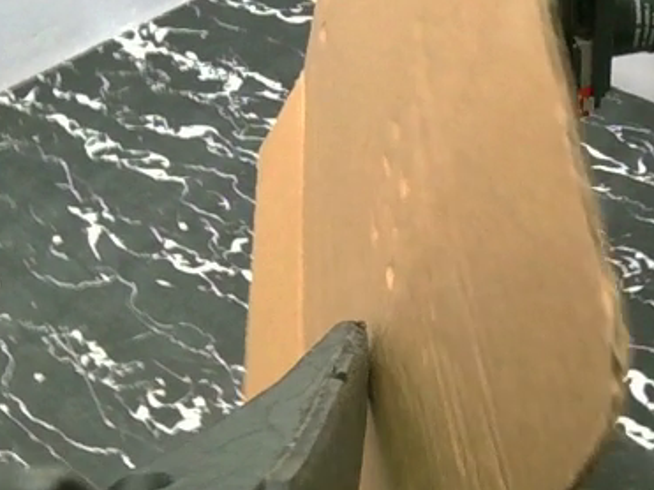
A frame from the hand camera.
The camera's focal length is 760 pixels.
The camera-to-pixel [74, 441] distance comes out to 47 cm.
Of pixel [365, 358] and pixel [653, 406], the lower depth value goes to pixel [365, 358].
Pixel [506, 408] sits 8 cm from the camera.
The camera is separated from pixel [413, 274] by 12 cm.
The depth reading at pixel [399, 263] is 13 cm.
